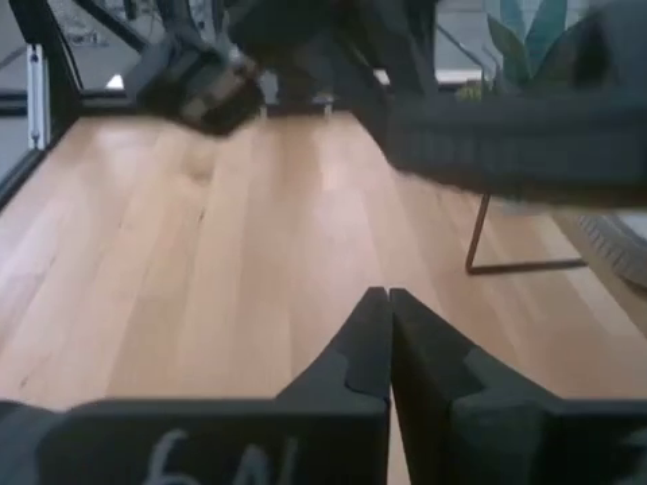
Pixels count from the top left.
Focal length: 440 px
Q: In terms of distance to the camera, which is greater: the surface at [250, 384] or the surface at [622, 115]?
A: The surface at [250, 384].
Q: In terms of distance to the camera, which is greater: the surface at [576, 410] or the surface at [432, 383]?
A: The surface at [432, 383].
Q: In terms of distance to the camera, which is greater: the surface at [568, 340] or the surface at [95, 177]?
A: The surface at [95, 177].
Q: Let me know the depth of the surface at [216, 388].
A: 0.340 m.
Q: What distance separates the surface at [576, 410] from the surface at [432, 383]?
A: 0.033 m.
